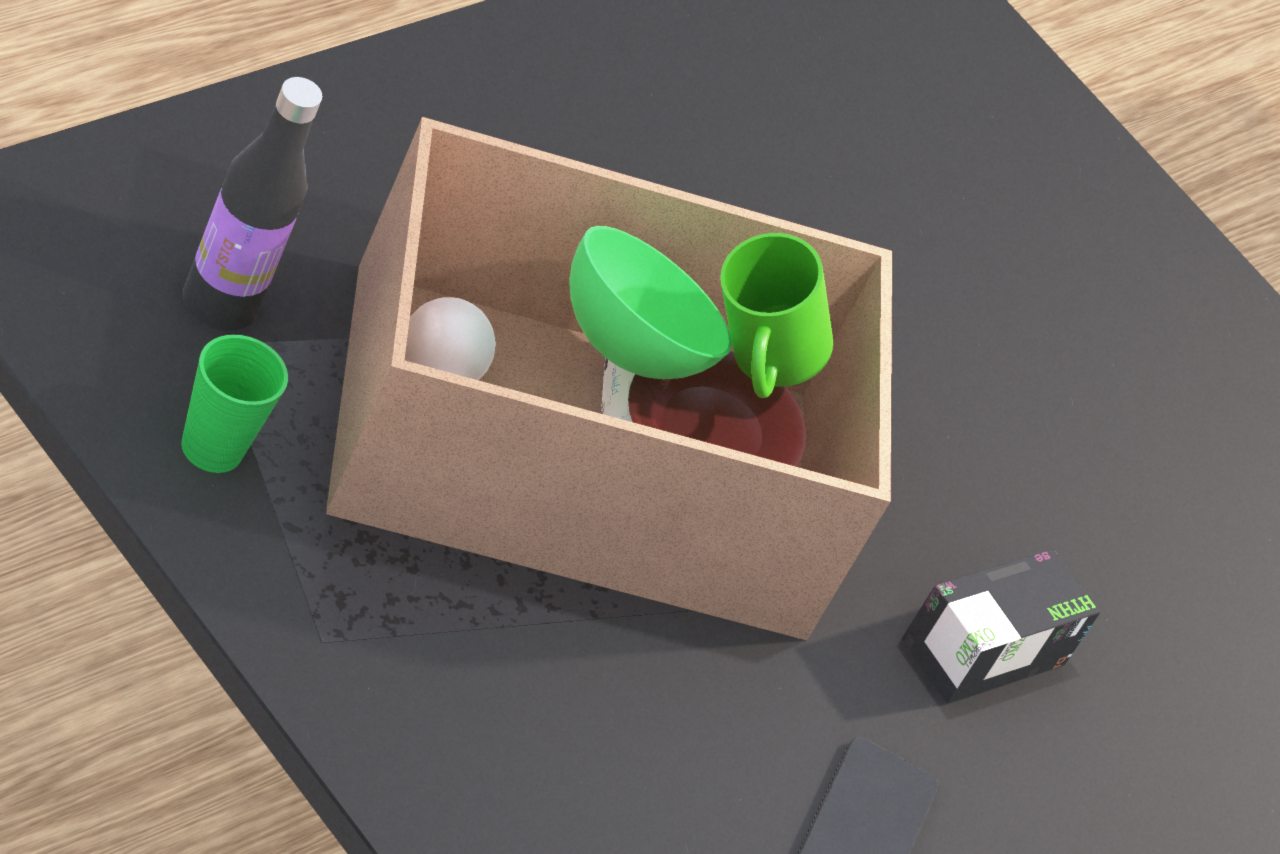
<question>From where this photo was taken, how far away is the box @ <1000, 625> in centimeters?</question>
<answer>304</answer>
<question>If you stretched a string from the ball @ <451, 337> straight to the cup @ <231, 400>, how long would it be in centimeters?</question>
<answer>22</answer>
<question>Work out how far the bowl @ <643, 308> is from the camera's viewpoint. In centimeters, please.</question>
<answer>308</answer>
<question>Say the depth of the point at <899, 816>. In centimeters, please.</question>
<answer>296</answer>
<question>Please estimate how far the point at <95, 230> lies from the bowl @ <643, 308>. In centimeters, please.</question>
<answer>42</answer>
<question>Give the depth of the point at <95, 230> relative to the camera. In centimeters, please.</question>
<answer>308</answer>
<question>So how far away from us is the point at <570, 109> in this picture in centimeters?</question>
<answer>335</answer>
